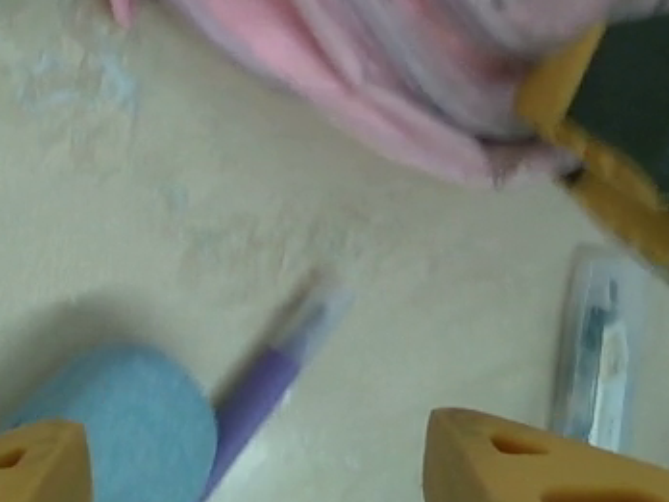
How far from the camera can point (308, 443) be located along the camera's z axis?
300mm

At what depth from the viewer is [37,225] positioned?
0.750ft

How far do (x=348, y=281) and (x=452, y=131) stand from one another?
77 millimetres

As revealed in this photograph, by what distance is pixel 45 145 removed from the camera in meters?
0.23

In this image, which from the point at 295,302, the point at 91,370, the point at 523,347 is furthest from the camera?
the point at 523,347

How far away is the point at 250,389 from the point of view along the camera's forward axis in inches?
10.77

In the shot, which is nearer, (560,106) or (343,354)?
(560,106)

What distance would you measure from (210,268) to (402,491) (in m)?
0.14

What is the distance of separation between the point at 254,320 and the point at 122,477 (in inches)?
3.23

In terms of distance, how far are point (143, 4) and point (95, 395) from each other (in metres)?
0.13

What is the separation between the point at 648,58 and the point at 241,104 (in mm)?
135

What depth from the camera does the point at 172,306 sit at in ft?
0.85

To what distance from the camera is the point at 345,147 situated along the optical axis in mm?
304

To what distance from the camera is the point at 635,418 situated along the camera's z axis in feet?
1.43

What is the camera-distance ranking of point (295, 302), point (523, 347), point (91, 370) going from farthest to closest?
1. point (523, 347)
2. point (295, 302)
3. point (91, 370)

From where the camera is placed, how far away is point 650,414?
1.468ft

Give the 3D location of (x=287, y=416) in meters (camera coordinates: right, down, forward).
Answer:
(-0.019, 0.062, 0.293)

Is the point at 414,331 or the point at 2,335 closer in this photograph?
the point at 2,335

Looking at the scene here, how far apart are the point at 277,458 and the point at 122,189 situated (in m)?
0.12

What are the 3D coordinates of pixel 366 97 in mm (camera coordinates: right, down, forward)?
(10, -52, 251)

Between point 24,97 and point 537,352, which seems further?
point 537,352

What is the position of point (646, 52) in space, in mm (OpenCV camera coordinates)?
(91, -58, 226)

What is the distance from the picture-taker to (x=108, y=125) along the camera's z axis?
0.24 meters
